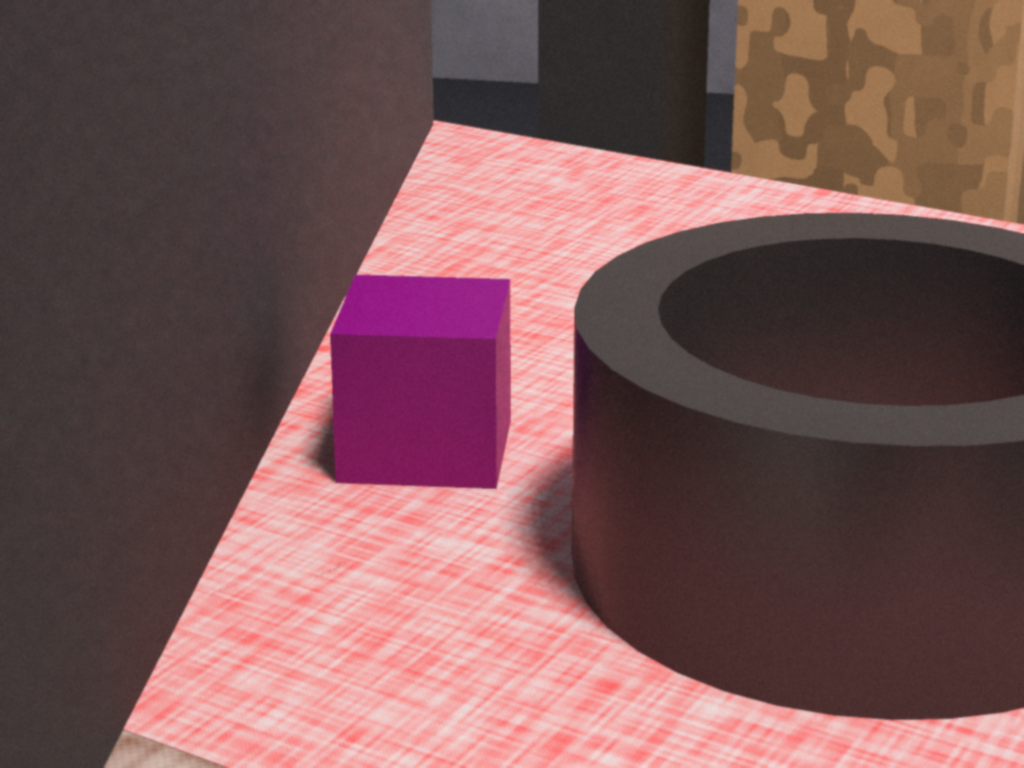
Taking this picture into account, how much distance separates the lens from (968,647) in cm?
34.0

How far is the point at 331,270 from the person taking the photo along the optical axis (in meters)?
0.49

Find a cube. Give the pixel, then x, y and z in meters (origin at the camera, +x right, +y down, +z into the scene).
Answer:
(422, 381), at (-0.017, 0.000, 0.411)

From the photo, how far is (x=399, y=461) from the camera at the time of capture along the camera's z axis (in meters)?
0.42

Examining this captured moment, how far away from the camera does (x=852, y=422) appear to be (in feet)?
1.09

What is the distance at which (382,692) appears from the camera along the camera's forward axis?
0.35m

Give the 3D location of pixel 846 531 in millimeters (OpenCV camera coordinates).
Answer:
(51, 22, 332)

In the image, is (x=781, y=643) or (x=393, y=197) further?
(x=393, y=197)

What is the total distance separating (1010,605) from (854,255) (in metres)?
0.09

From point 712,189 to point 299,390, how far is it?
16.4 centimetres

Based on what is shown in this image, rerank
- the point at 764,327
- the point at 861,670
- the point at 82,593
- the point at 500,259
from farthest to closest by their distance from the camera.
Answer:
the point at 500,259
the point at 764,327
the point at 861,670
the point at 82,593

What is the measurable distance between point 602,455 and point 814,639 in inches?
1.86

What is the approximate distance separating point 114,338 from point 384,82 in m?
0.23

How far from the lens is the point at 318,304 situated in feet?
1.58

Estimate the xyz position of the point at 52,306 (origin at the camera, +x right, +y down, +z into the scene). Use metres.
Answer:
(-0.063, -0.011, 0.298)

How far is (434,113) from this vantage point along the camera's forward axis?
11.279 ft

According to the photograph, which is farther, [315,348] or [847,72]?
[847,72]

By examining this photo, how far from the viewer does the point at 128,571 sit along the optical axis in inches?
13.44
